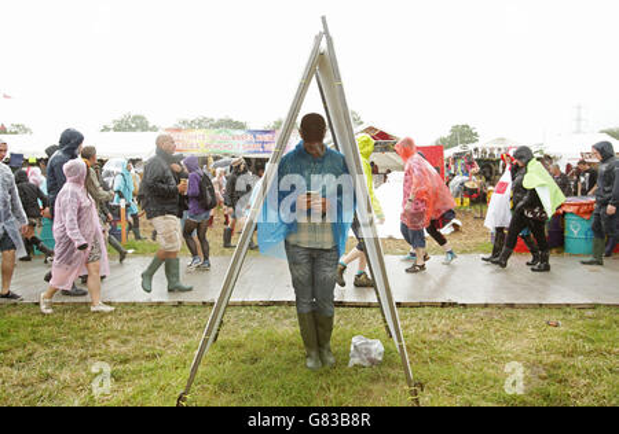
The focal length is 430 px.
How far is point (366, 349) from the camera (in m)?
3.426
